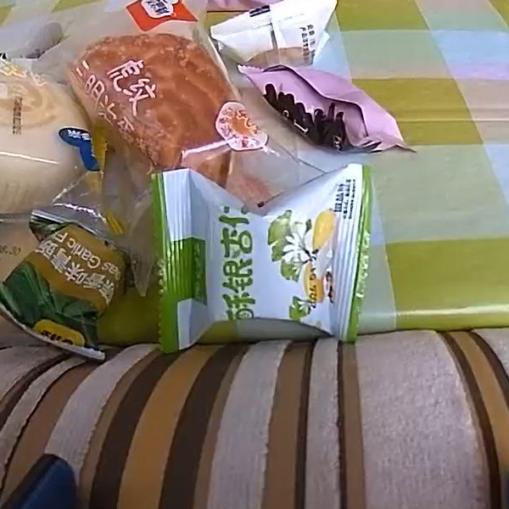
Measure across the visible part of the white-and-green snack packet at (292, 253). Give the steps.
Physical size: about 6.8 cm
Opposite edges: (159, 260), (369, 250)
Apparent size = sqrt((369 - 159)^2 + (260 - 250)^2) = 210 px
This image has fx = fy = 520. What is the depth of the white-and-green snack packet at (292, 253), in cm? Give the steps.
Distance = focal length * physical size / apparent size = 520 * 6.8 / 210 = 16.8 cm
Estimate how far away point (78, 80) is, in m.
0.181
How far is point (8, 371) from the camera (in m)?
0.150
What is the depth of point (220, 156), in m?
0.169
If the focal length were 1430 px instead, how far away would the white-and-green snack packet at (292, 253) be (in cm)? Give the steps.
Distance = focal length * physical size / apparent size = 1430 * 6.8 / 210 = 46.3 cm
